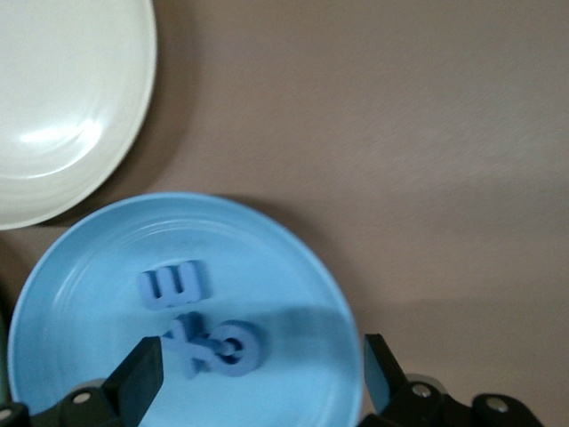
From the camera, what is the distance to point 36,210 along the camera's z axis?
18.8 centimetres

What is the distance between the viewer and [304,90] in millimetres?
192

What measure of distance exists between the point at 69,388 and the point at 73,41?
20.2 cm

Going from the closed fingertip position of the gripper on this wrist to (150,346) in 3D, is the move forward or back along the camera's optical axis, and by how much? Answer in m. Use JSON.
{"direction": "back", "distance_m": 0.027}

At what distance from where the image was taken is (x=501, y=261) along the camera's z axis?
0.191 meters

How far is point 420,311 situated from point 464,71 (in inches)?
5.33

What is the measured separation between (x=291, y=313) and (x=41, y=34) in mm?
214

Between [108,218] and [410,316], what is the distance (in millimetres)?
176

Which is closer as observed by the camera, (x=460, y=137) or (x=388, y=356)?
(x=388, y=356)

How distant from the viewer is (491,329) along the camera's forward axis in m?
0.195

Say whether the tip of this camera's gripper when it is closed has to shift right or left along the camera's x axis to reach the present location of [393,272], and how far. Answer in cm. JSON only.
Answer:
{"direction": "right", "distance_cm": 7.2}

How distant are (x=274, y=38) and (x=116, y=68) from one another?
91 millimetres

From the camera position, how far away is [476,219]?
0.191m

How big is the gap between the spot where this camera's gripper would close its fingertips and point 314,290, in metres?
0.041

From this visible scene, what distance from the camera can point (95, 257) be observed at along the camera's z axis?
193 mm

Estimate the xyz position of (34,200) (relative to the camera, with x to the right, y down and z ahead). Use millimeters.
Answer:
(-143, -8, 194)

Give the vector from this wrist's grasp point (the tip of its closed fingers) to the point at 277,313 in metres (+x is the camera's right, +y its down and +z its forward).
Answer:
(0.006, -0.004, 0.032)

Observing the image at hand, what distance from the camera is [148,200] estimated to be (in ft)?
0.587

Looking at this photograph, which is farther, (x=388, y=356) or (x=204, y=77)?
(x=204, y=77)

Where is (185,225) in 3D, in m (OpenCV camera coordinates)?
(-0.056, 0.006, 0.192)

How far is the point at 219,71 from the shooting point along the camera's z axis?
0.193 m

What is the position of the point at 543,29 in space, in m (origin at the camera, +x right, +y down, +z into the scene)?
(0.136, -0.098, 0.180)

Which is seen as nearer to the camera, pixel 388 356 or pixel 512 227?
pixel 388 356

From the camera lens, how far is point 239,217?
185mm

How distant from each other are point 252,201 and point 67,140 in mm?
114
